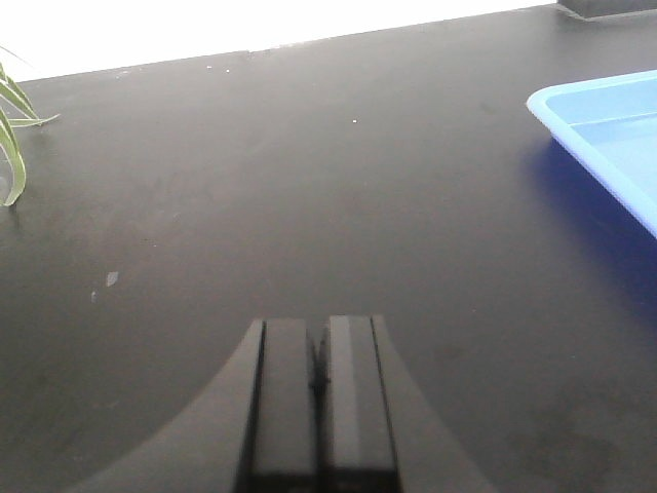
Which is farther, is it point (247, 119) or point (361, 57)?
point (361, 57)

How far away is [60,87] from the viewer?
70.3 centimetres

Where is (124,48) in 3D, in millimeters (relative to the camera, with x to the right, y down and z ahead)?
(-284, -255, 740)

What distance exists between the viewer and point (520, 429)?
0.735ft

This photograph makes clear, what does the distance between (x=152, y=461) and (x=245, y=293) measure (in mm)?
255

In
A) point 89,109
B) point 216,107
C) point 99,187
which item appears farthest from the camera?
point 89,109

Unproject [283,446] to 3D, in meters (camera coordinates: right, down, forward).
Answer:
(-0.006, 0.034, 0.077)

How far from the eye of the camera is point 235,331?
0.296 m

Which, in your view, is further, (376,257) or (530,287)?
(376,257)

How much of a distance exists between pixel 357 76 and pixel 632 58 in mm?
291

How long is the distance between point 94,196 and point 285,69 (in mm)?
313

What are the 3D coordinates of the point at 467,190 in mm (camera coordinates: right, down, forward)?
(110, -25, 377)

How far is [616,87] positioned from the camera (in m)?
0.420

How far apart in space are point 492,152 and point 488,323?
188 millimetres

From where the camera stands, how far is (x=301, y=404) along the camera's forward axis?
0.086 meters

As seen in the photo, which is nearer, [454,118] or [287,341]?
[287,341]

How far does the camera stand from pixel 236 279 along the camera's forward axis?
0.332m

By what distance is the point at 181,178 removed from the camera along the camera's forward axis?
456 millimetres

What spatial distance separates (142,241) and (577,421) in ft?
0.989

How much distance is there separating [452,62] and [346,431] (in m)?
0.586

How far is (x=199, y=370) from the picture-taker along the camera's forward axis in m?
0.275

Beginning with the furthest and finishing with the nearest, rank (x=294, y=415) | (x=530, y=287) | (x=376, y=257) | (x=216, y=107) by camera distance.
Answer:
(x=216, y=107)
(x=376, y=257)
(x=530, y=287)
(x=294, y=415)

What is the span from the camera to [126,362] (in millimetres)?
287
